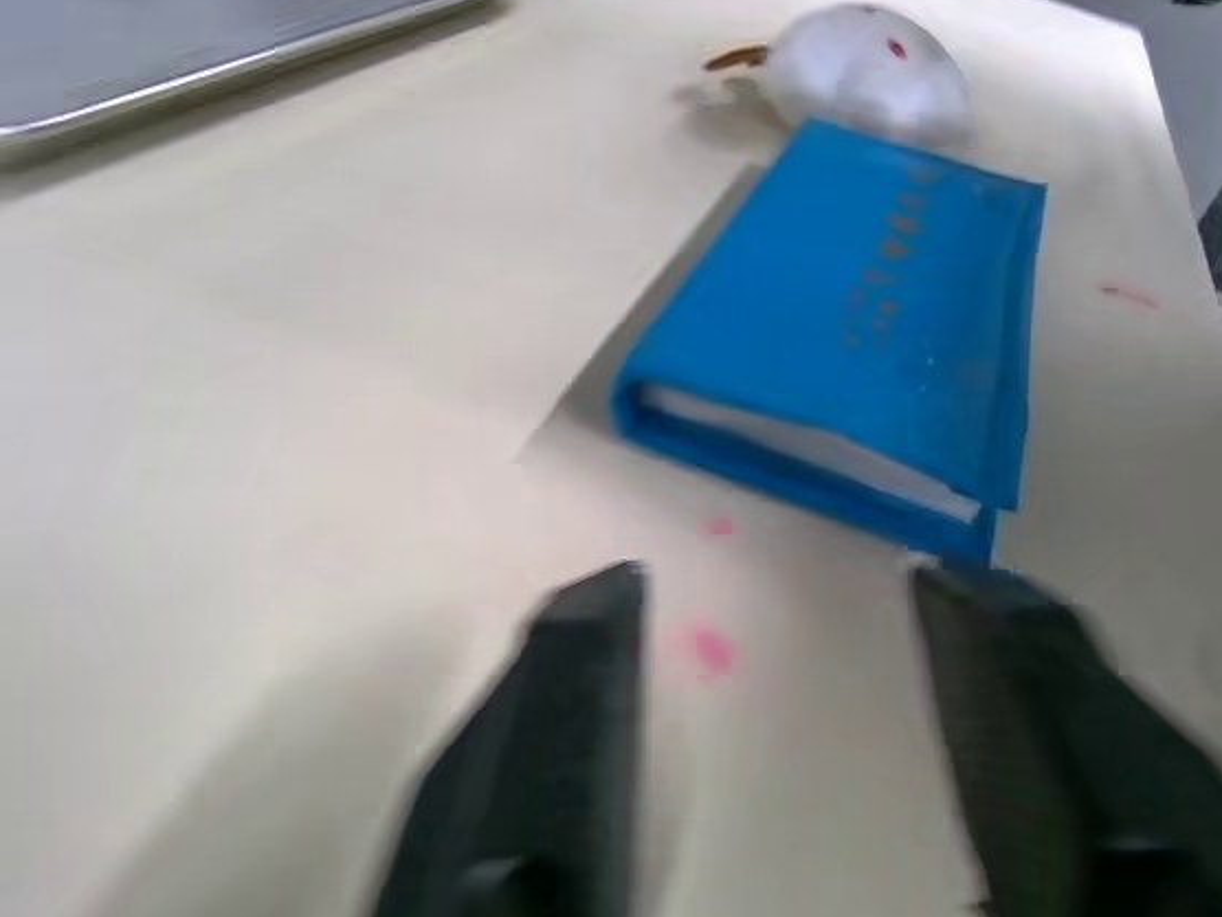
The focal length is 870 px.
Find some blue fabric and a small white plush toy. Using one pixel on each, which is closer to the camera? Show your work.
Blue fabric: at (860, 306), depth ~ 20.9 cm
Small white plush toy: at (851, 64), depth ~ 29.9 cm
Comparison: 20.9 < 29.9
Answer: blue fabric
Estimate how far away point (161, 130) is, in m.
0.237
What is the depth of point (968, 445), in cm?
17.8
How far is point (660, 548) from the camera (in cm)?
16.8
